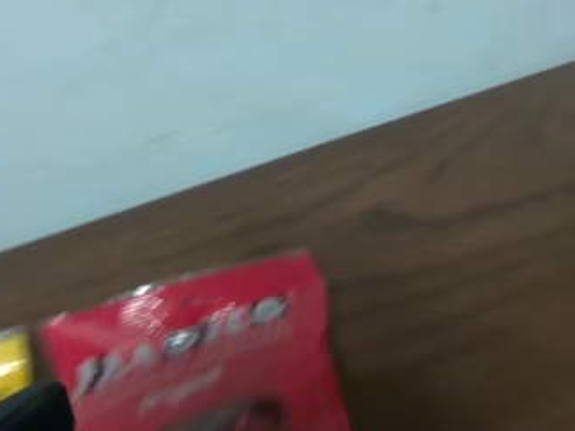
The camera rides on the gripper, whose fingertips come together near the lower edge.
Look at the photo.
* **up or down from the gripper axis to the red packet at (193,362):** down
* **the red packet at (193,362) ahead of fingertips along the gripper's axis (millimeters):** 103
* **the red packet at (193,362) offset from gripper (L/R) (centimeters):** left 5.8
